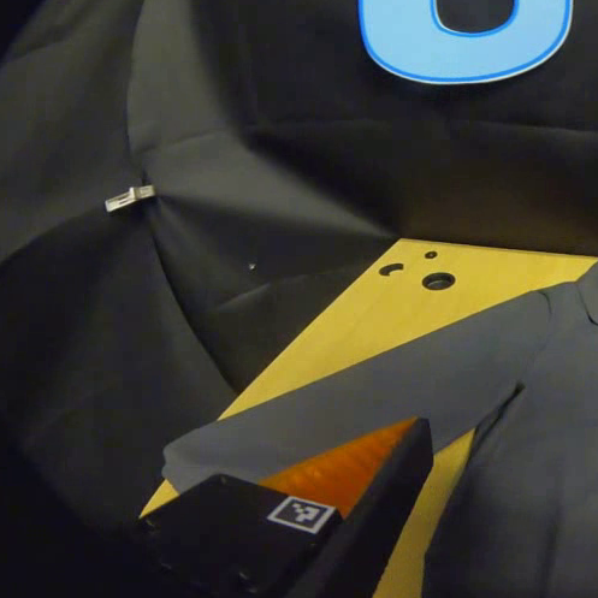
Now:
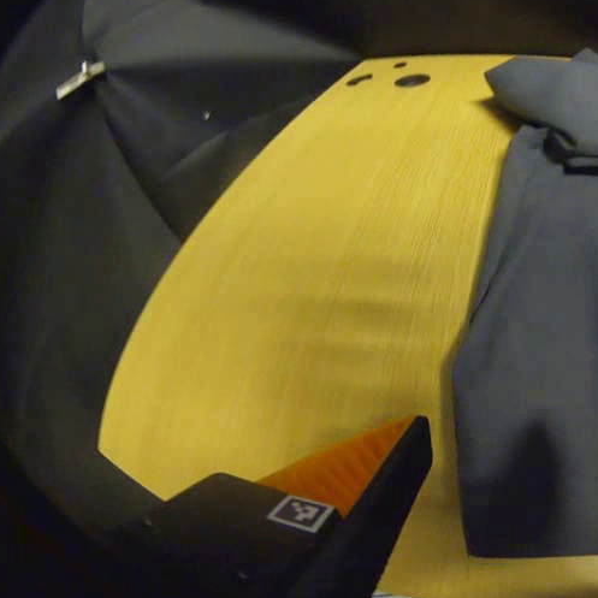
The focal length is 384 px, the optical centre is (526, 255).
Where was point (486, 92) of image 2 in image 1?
[503, 299]
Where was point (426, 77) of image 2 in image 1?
[453, 277]
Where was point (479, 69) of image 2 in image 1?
[505, 276]
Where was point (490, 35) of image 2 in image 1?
[515, 232]
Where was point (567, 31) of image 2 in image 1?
[587, 232]
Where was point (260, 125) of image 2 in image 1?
[299, 283]
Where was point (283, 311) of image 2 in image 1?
hidden
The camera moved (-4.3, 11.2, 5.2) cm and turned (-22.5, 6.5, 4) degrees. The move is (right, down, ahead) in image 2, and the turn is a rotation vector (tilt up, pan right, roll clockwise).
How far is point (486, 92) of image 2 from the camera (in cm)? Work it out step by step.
Match in image 1: (503, 299)
Lens distortion: too large to triangulate
Estimated depth ≈ 47.5 cm
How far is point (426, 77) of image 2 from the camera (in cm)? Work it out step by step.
Match in image 1: (453, 277)
Lens distortion: too large to triangulate
Estimated depth ≈ 50.5 cm
